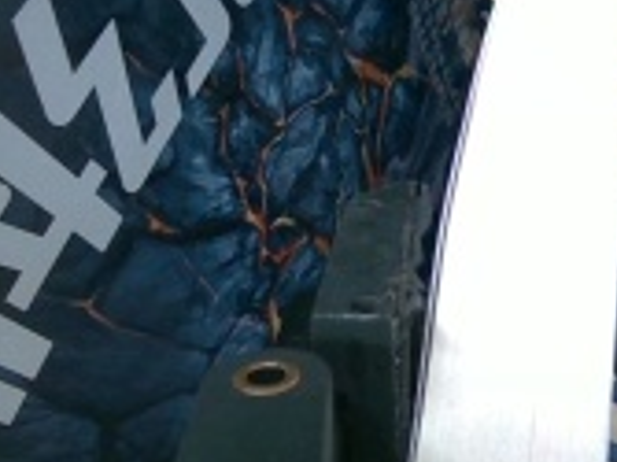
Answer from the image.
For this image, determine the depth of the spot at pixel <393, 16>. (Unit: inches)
Approximately 9 in
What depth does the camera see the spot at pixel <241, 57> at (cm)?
Approximately 17 cm
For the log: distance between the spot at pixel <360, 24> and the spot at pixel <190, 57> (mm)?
Approximately 64 mm
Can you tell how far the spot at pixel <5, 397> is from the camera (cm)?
Approximately 14 cm
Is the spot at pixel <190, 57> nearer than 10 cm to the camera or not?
No
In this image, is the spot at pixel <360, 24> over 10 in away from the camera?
No
